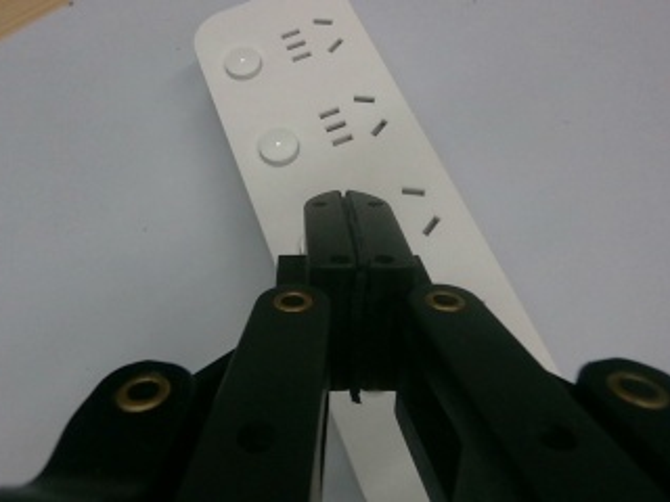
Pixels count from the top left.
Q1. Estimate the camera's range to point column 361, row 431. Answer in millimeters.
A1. Somewhere near 127 millimeters.

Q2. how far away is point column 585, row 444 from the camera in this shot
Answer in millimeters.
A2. Close to 49 millimeters.

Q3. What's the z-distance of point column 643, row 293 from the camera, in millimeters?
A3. That's 177 millimeters.

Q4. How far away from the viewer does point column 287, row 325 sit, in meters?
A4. Close to 0.068 meters.

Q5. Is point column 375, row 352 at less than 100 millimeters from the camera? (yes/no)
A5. yes

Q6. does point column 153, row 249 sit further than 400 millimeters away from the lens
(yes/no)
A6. no

